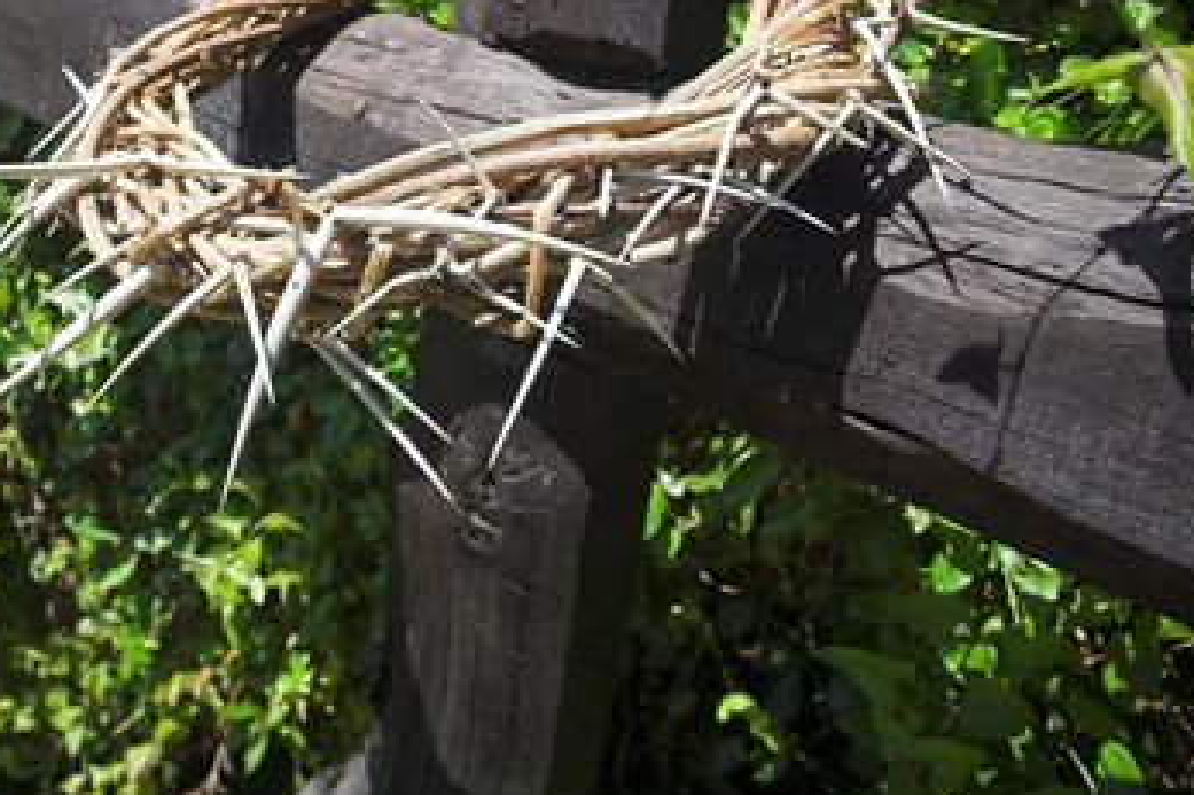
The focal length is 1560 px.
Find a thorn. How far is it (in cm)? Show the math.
Location: (280, 335)
Edge pixels: (221, 504), (332, 211)
Apparent size = √((332 − 221)² + (504 − 211)²) = 313 px
Actual size ≈ 8.6 cm
Distance = focal length × actual size / apparent size = 1560 × 8.6 / 313 = 42.9 cm
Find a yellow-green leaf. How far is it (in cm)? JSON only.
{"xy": [1175, 98], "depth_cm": 40.8}
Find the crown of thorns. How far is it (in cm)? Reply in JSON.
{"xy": [462, 191], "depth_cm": 46.6}
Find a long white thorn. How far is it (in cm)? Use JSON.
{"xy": [91, 170], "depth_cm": 46.5}
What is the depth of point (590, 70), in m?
0.594
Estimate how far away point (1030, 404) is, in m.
0.442
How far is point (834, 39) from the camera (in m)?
0.485
